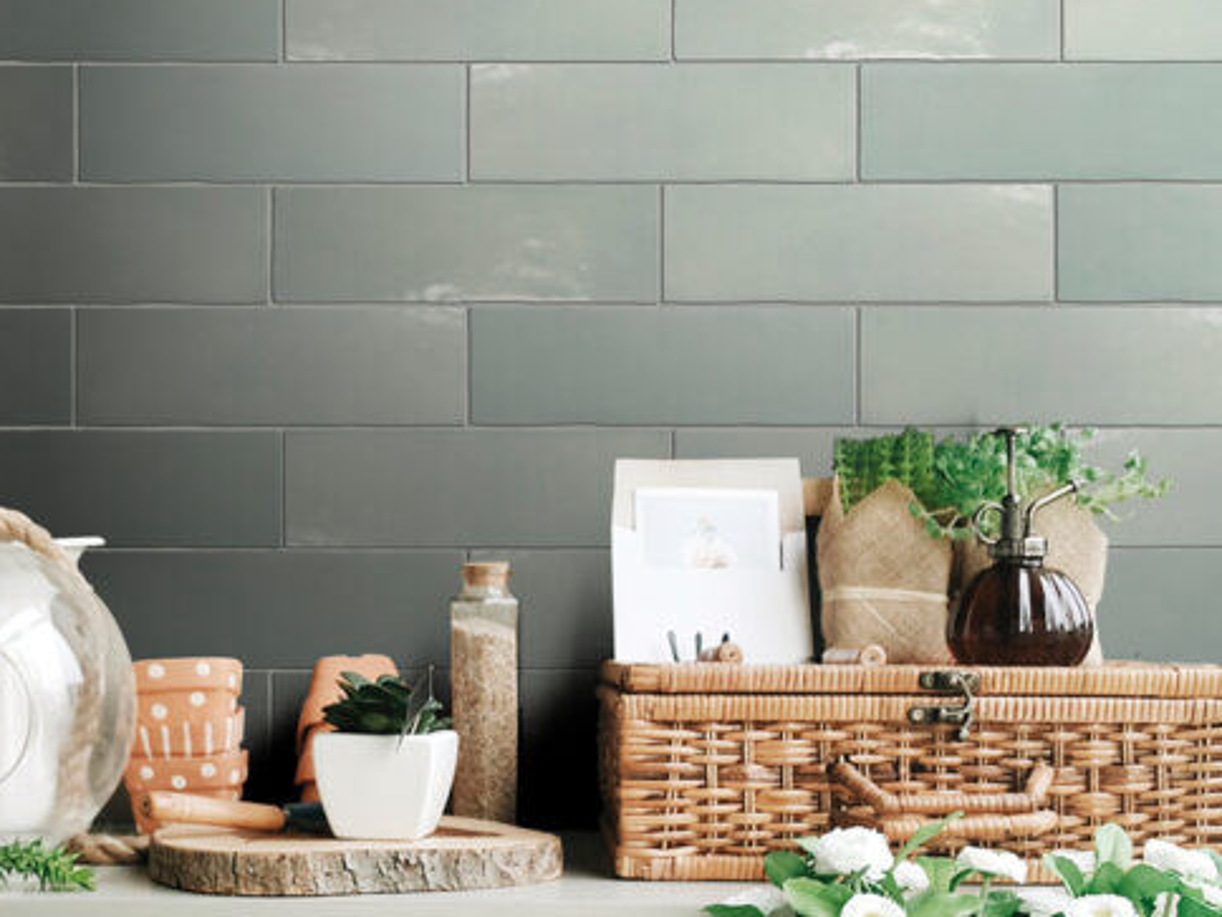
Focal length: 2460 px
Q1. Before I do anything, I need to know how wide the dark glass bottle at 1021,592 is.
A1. about 8 cm

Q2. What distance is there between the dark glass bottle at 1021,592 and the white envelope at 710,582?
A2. about 24 cm

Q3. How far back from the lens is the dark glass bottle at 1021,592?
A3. about 158 cm

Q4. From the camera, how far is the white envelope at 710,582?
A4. about 173 cm

